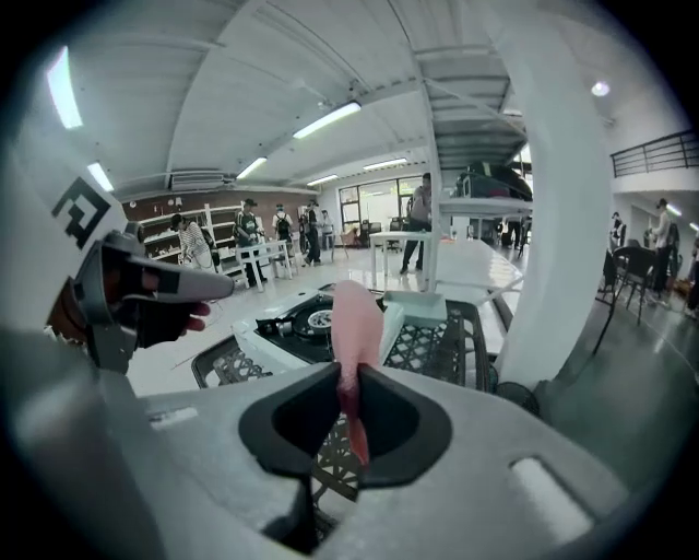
- Depth check: is the stove located at 292,323 in front of the pale teal tray located at 415,308 from the camera's point of view? (yes/no)
= Yes
- how far between the pale teal tray located at 415,308 and the stove located at 292,323
Measure in cm. Just the number.
= 38.0
- Let me know the depth of the spot at 235,305. Measure in cm. Just the number.
= 225.9
